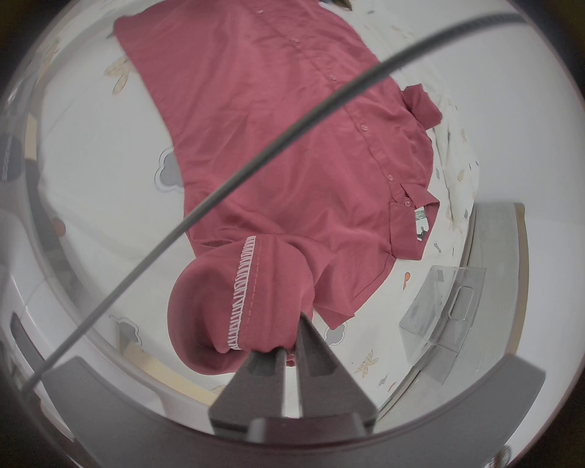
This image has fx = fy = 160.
depth to the surface at (402,279): 10.7 inches
straight-line distance the surface at (174,211) to the surface at (321,89): 9.0 inches
distance camera to the surface at (345,142): 7.1 inches
the surface at (321,89) camera distance: 6.4 inches
measured depth of the surface at (181,180): 4.7 inches
viewer distance to the surface at (428,257): 12.8 inches
